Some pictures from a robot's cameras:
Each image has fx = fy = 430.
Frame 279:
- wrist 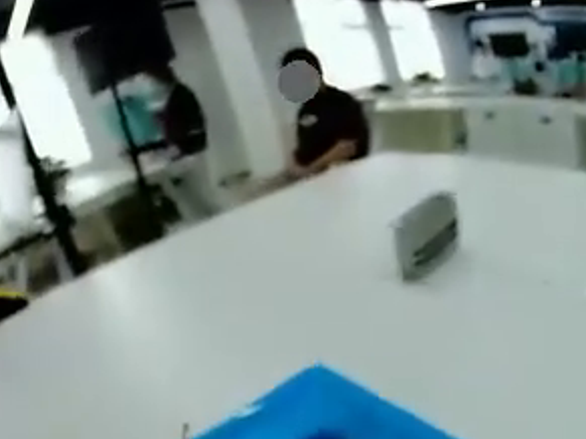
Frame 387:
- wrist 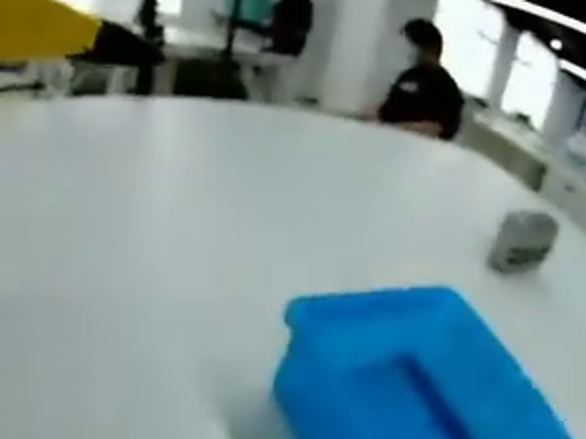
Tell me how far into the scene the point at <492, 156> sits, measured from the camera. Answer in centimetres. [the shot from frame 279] 248
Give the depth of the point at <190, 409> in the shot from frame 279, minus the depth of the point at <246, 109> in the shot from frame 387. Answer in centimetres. -43
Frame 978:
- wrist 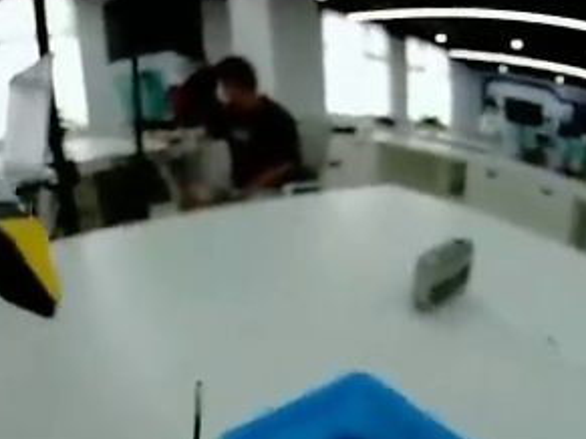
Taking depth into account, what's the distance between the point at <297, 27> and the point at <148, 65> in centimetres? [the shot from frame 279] 274
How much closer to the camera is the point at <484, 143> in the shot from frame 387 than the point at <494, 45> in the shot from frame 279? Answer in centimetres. 159
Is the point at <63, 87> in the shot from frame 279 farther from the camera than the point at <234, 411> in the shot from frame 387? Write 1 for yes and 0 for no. 1
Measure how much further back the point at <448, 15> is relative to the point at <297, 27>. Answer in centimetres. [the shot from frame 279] 169
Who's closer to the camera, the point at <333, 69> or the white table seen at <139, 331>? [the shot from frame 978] white table seen at <139, 331>
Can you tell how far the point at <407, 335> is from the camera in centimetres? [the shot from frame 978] 44
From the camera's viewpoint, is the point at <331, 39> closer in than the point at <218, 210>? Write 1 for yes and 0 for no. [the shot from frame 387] 0
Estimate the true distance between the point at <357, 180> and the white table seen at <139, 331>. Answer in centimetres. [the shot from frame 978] 295
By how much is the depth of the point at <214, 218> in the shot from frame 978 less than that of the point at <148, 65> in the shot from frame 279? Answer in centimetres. 85
